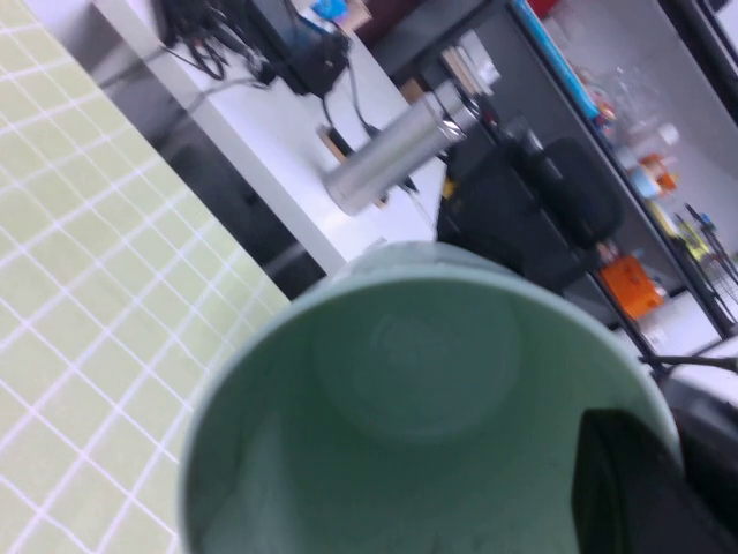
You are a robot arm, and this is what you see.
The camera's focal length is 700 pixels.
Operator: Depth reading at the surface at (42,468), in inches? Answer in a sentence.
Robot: It's roughly 15.8 inches from the lens.
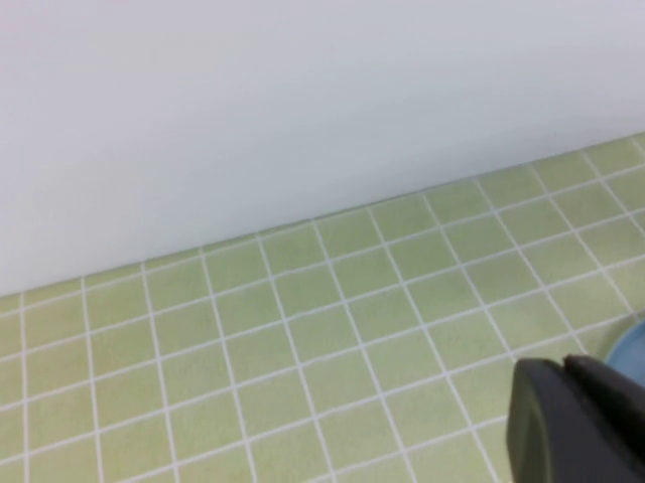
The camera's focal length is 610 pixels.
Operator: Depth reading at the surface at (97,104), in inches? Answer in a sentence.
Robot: It's roughly 17.3 inches from the lens.
